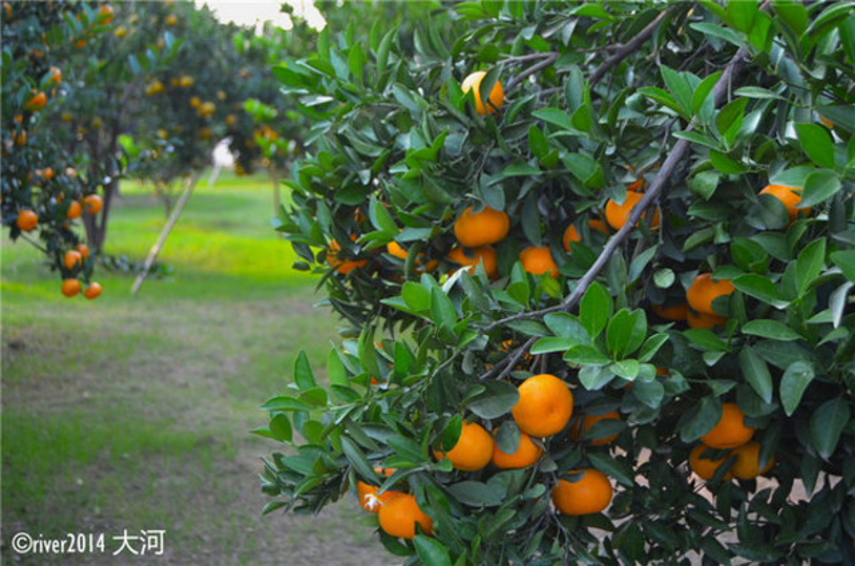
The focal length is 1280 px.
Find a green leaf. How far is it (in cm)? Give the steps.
Location: (760, 289)
Endpoints: (736, 278), (788, 303)
Size in pixels = √((788 − 736)² + (303 − 278)²) = 58 px
Physical size ≈ 5.9 cm
Depth = focal length × physical size / size in pixels = 1280 × 5.9 / 58 = 130.2 cm
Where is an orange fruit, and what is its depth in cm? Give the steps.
Location: (543, 406)
Endpoints: (529, 434), (556, 378)
Size in pixels = √((556 − 529)² + (434 − 378)²) = 62 px
Physical size ≈ 6.5 cm
Depth = focal length × physical size / size in pixels = 1280 × 6.5 / 62 = 134.2 cm
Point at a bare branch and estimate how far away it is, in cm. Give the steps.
Location: (628, 47)
Endpoints: (589, 82), (669, 11)
Size in pixels = √((669 − 589)² + (82 − 11)²) = 107 px
Physical size ≈ 13.3 cm
Depth = focal length × physical size / size in pixels = 1280 × 13.3 / 107 = 159.1 cm
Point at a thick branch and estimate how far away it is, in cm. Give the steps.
Location: (636, 208)
Endpoints: (486, 331), (746, 51)
Size in pixels = √((746 − 486)² + (331 − 51)²) = 382 px
Physical size ≈ 42.6 cm
Depth = focal length × physical size / size in pixels = 1280 × 42.6 / 382 = 142.7 cm
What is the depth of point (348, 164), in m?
1.690
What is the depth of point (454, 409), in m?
1.347
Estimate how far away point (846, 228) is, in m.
1.318
